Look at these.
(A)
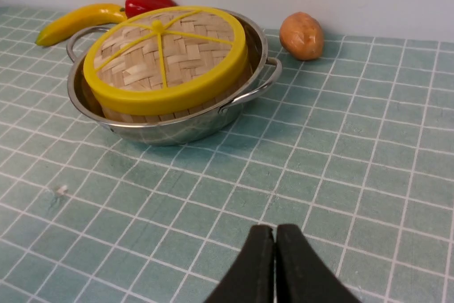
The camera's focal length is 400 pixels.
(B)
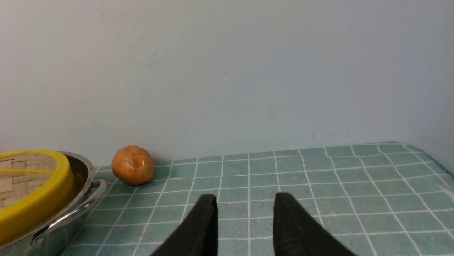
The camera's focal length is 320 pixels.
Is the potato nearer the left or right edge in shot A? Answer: Right.
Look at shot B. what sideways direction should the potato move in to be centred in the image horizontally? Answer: Right.
